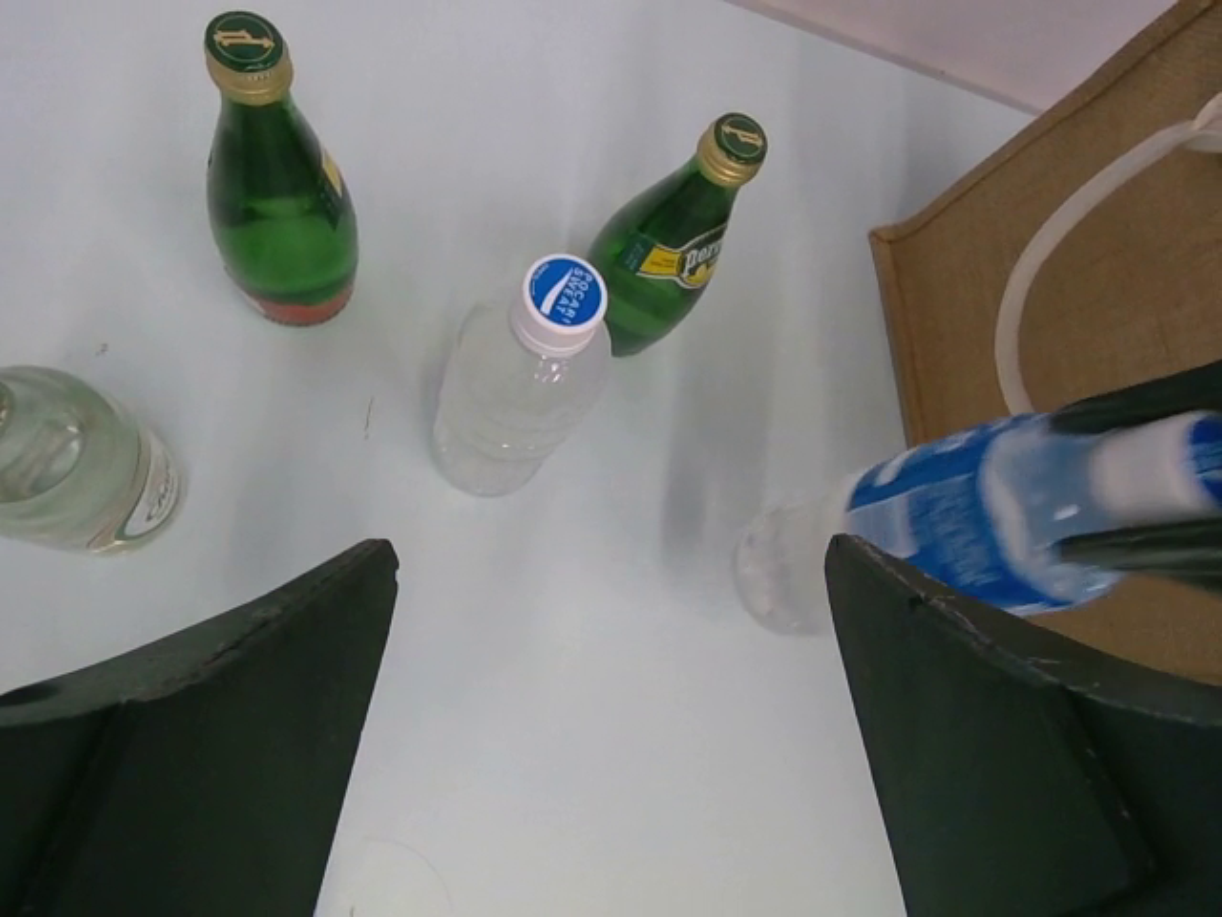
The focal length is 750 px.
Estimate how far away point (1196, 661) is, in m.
0.353
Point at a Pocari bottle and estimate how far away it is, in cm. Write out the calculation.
Position in the image: (527, 363)
Opposite edges: (462, 324), (577, 422)
Size in pixels = sqrt((577 - 462)^2 + (422 - 324)^2) = 151 px
Real size ≈ 5.9 cm
Depth = focal length * real size / size in pixels = 750 * 5.9 / 151 = 29.3 cm
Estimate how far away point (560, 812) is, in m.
0.406
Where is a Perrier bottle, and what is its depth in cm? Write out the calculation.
Position in the image: (281, 214)
Opposite edges: (208, 189), (322, 151)
Size in pixels = sqrt((322 - 208)^2 + (189 - 151)^2) = 120 px
Real size ≈ 5.3 cm
Depth = focal length * real size / size in pixels = 750 * 5.3 / 120 = 33.1 cm
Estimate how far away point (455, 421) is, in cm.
33.7
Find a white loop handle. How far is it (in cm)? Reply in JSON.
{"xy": [1058, 228], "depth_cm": 39.4}
